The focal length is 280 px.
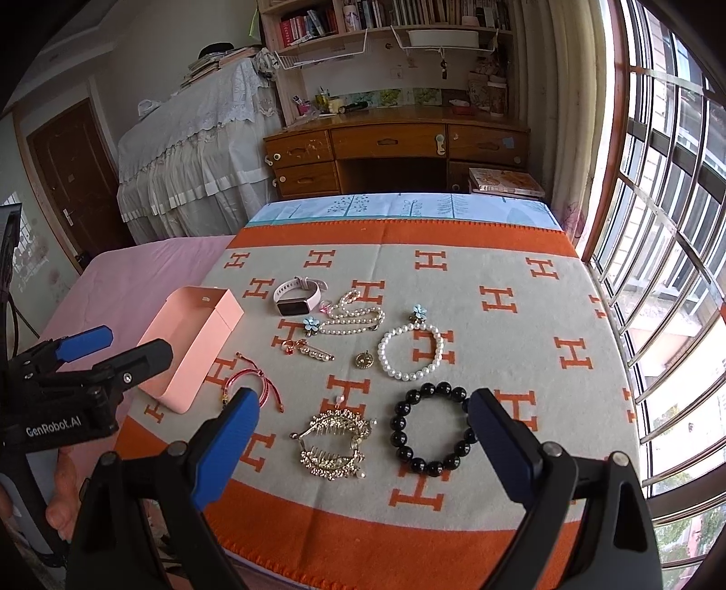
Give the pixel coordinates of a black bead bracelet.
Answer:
(431, 429)

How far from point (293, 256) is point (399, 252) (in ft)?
0.580

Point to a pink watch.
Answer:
(297,295)

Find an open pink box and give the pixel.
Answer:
(190, 344)

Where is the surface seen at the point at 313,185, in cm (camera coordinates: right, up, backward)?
(-24.5, 62.0, -123.7)

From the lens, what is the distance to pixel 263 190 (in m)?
1.315

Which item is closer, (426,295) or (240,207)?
(426,295)

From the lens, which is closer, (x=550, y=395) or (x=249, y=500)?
(x=249, y=500)

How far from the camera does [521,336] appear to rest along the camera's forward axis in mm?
285

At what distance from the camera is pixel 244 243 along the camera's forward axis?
51.7cm

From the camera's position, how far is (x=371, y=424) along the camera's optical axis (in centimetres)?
24.9

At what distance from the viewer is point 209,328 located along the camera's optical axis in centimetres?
31.8

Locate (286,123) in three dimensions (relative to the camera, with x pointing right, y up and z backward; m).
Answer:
(-0.424, 1.036, -1.222)

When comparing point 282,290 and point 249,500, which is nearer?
point 249,500

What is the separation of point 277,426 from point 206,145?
147.9cm

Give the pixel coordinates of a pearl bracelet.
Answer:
(410, 351)

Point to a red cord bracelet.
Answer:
(254, 381)

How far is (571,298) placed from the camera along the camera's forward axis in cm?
30.6

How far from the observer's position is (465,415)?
0.787 ft

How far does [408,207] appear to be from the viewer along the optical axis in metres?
0.510

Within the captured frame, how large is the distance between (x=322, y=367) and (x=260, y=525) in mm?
186

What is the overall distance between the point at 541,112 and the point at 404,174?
0.715 m
